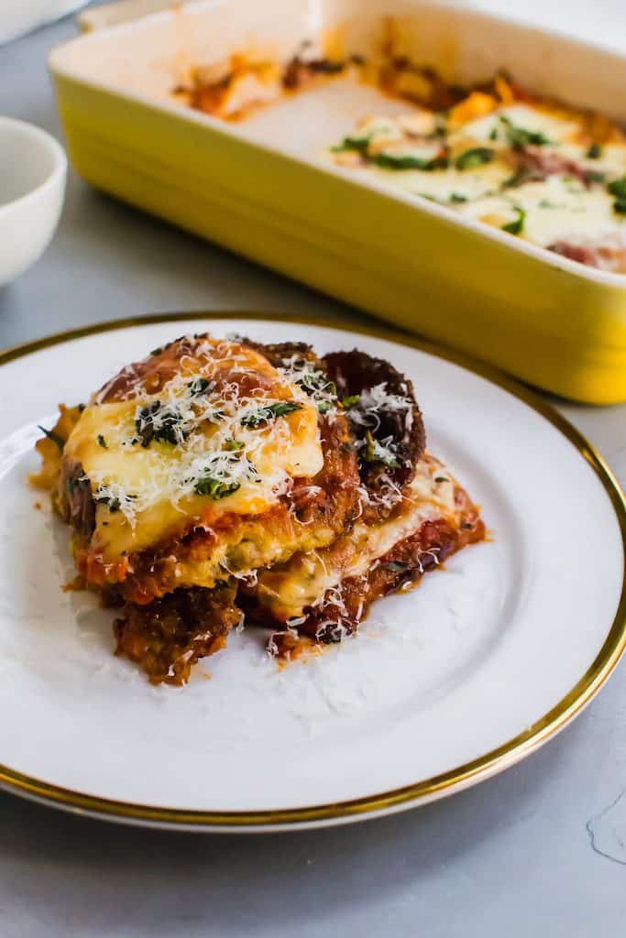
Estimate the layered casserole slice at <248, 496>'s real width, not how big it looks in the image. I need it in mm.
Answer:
approximately 91 millimetres
